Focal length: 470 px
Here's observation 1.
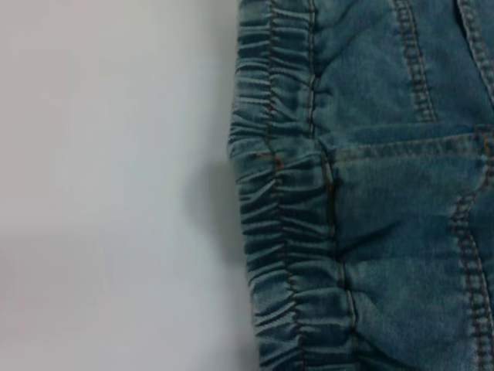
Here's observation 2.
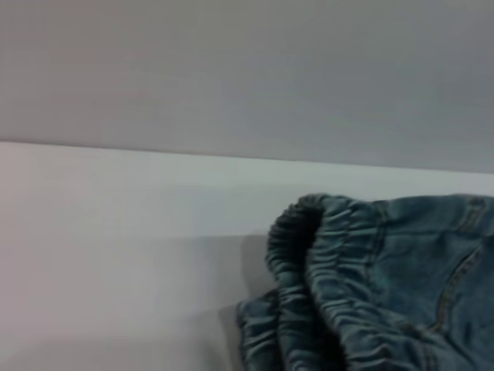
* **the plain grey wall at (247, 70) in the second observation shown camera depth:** 28 centimeters.
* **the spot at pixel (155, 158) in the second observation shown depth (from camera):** 31 centimeters.
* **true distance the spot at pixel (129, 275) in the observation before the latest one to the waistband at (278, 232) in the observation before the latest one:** 7 centimeters.
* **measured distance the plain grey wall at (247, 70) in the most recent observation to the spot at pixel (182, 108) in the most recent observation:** 5 centimeters.
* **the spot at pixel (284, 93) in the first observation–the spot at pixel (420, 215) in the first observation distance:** 9 centimeters.
